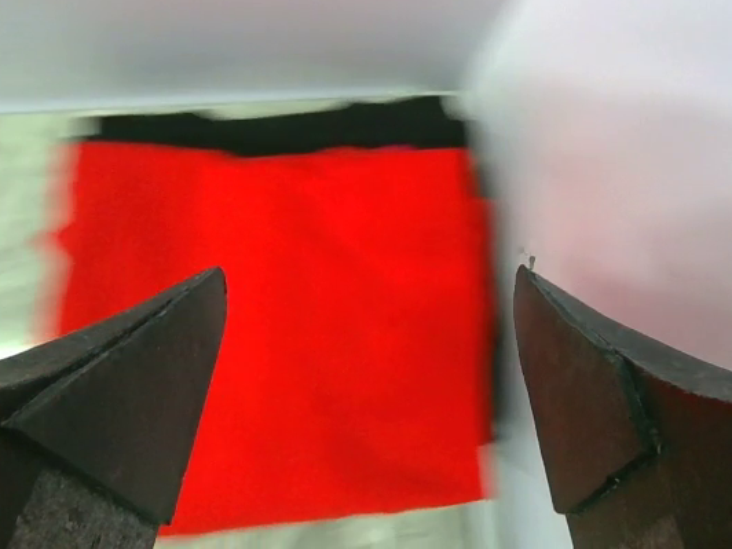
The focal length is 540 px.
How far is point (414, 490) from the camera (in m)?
0.315
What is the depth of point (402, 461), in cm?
31.8
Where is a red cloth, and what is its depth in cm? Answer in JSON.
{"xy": [346, 407], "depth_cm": 32.1}
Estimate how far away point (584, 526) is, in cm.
9.5
